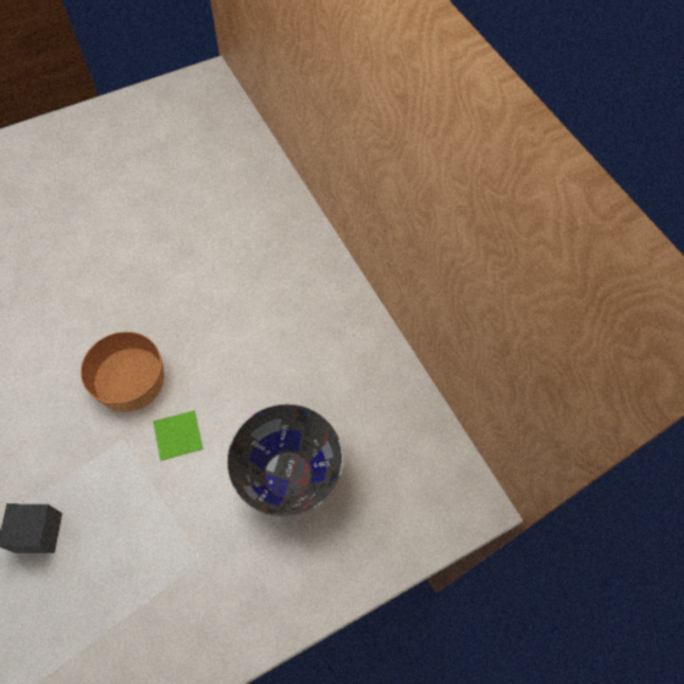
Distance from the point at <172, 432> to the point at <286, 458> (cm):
18.5
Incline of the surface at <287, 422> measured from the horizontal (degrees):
62
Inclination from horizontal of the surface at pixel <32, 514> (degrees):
0
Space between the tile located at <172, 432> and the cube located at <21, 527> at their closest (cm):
15.7
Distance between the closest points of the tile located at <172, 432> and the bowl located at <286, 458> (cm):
8.9
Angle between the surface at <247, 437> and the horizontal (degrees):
64
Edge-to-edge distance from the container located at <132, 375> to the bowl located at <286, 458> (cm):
16.7
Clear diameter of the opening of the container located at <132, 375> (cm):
12.1
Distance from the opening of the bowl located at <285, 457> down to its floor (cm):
8.6
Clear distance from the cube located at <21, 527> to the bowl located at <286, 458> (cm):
25.8
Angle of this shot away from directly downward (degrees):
27
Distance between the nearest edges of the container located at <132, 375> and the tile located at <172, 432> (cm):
2.9
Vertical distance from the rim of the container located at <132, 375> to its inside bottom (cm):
4.8
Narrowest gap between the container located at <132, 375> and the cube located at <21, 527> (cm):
16.4
